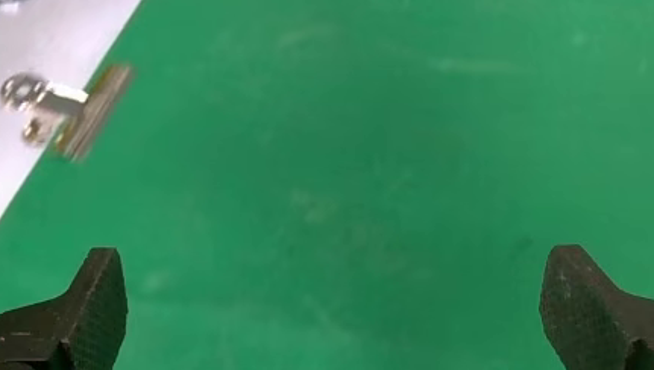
1. Depth to the surface at x=56, y=223, please.
Approx. 31 centimetres.
2. Quick one: depth of the surface at x=515, y=46?
Approx. 39 centimetres.
3. in the picture how much farther away the surface at x=557, y=155 is than the surface at x=495, y=325
Approx. 6 centimetres.
4. Tell me: the surface at x=313, y=97 or the surface at x=278, y=363, which is nearer the camera?
The surface at x=278, y=363.
5. Is the camera more than 60 centimetres away from the surface at x=349, y=105?
Nope.
6. Now find how far the surface at x=495, y=325 is from the surface at x=278, y=363.
Approx. 9 centimetres.
